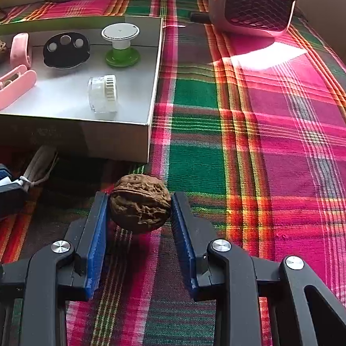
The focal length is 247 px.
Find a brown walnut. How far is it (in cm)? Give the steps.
Location: (140, 207)
Opposite edges: (108, 202), (170, 205)
Span in pixels = sqrt((170 - 108)^2 + (205 - 202)^2) = 62 px
Actual span ≈ 2.9 cm
Distance from the camera = focal length * actual span / span in pixels = 247 * 2.9 / 62 = 11.6 cm
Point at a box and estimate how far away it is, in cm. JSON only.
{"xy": [67, 131], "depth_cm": 14.0}
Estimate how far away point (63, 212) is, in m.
0.14
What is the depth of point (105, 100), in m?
0.17
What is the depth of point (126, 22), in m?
0.23
